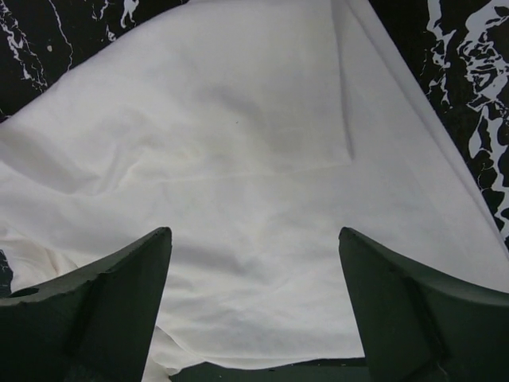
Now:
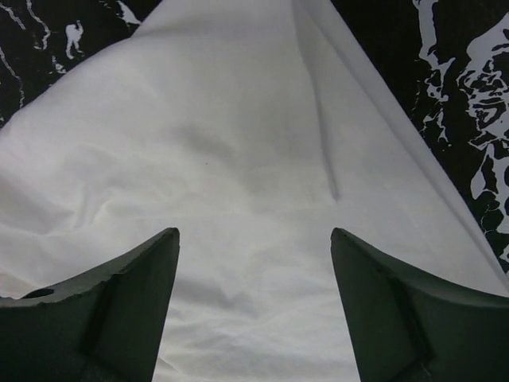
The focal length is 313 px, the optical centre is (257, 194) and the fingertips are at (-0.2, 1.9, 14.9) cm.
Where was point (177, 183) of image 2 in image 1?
[206, 144]
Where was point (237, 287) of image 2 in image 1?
[250, 253]
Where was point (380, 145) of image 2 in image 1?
[392, 106]
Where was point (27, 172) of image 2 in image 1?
[62, 134]
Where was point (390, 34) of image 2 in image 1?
[403, 9]
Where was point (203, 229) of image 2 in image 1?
[224, 191]
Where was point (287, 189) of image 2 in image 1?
[308, 148]
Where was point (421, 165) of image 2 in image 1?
[427, 126]
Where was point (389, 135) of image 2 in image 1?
[400, 97]
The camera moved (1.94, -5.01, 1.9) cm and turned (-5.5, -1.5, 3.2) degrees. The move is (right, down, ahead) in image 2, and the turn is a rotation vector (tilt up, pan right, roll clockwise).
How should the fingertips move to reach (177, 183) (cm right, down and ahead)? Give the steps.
Match in image 1: (206, 144)
Lens distortion: small
With the camera's turn undone = (206, 144) rotated by (5.5, 1.5, -3.2) degrees = (210, 116)
Parallax in y = 116 - 183 = -67 px
Pixels from centre = 116 - 194 = -78 px
Depth = (focal length × move down - pixels from centre × move ahead) / parallax = (313 × (-5.01) - (-78) × 1.9) / (-67) = (-1568.13 - (-148.2)) / (-67) = -1419.93 / (-67) = 21.2 cm
Right of the camera = (x - centre x) × depth / focal length = (177 - 257) × 21.2 / 313 = -5.4 cm
Down from the camera = (y - centre y) × depth / focal length = (183 - 194) × 21.2 / 313 = -0.7 cm
Offset = (right, down, depth) - fingertips = (-5.4, -0.7, 21.2) - (-0.2, 1.9, 14.9) = (-5.2, -2.6, 6.3) cm
Would closing now pinch that exact spot? no
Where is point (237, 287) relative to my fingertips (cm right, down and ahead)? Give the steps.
Match in image 1: (250, 253)
Lens distortion: small
With the camera's turn undone = (250, 253) rotated by (5.5, 1.5, -3.2) degrees = (261, 222)
Parallax in y = 222 - 287 = -65 px
Pixels from centre = 222 - 194 = 28 px
Depth = (focal length × move down - pixels from centre × move ahead) / parallax = (313 × (-5.01) - 28 × 1.9) / (-65) = (-1568.13 - 53.2) / (-65) = -1621.33 / (-65) = 24.9 cm
Right of the camera = (x - centre x) × depth / focal length = (237 - 257) × 24.9 / 313 = -1.6 cm
Down from the camera = (y - centre y) × depth / focal length = (287 - 194) × 24.9 / 313 = 7.4 cm
Offset = (right, down, depth) - fingertips = (-1.6, 7.4, 24.9) - (-0.2, 1.9, 14.9) = (-1.4, 5.5, 10.0) cm
Would closing now pinch that exact spot? no
